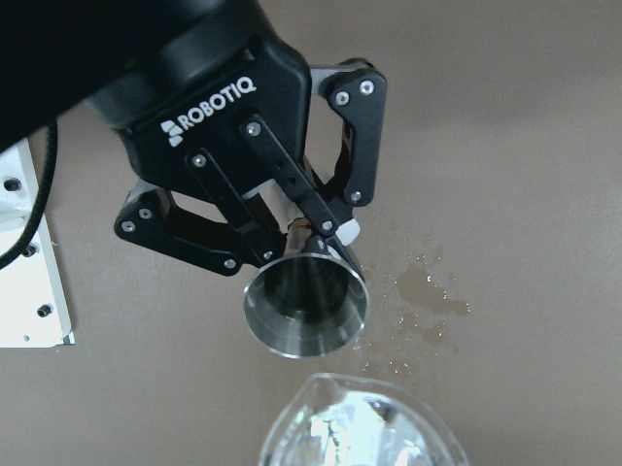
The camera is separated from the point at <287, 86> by 17 cm.
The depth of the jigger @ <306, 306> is 19 cm.
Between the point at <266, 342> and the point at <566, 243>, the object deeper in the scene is the point at <566, 243>.
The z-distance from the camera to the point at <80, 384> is 46 cm.
